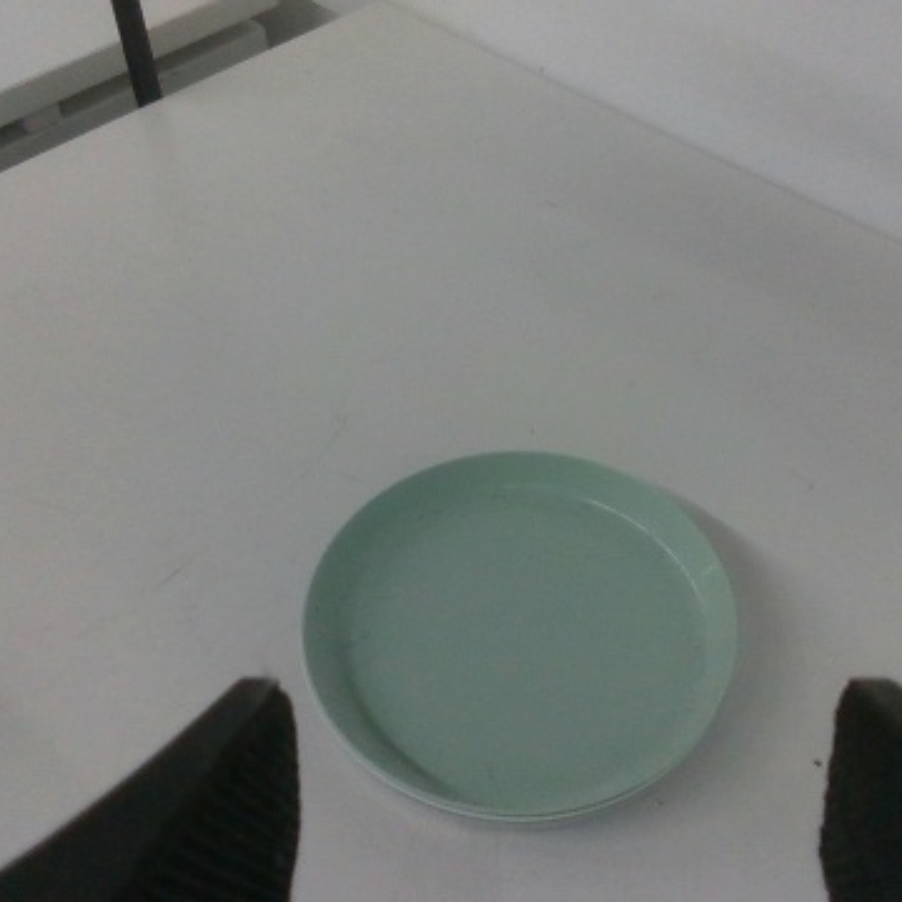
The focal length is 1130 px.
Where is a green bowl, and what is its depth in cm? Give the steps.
Pixel: (522, 610)
Edge pixels: (304, 637), (735, 637)
Apparent span = 735 - 304 = 431 px
Actual span ≈ 18.4 cm
Depth = focal length × actual span / apparent span = 1130 × 18.4 / 431 = 48.2 cm
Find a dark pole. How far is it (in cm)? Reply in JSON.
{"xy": [144, 48], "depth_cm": 81.0}
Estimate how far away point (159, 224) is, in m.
0.715
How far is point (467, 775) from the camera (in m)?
0.451
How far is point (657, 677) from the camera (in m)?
0.481
